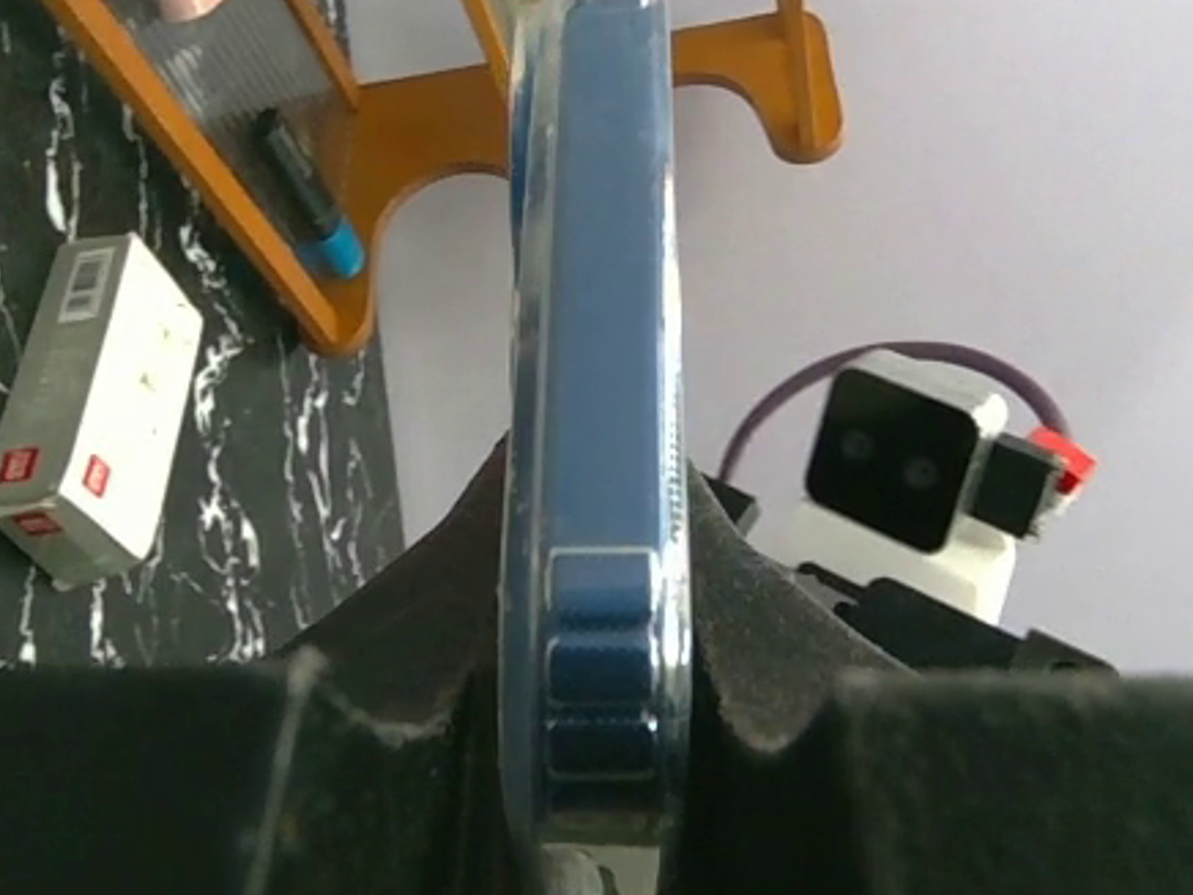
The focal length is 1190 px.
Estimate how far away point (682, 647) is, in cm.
7.8
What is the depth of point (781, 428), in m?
0.754
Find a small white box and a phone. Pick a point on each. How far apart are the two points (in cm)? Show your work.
Small white box: pixel (86, 442), depth ~ 39.1 cm
Phone: pixel (592, 537), depth ~ 6.9 cm
Offset in the image plane ~ 17.7 cm
Depth offset = 39.1 - 6.9 = 32.2 cm
Distance = sqrt(offset in the image plane**2 + depth offset**2) = sqrt(17.7**2 + 32.2**2) = 36.7 cm
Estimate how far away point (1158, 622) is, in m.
0.735
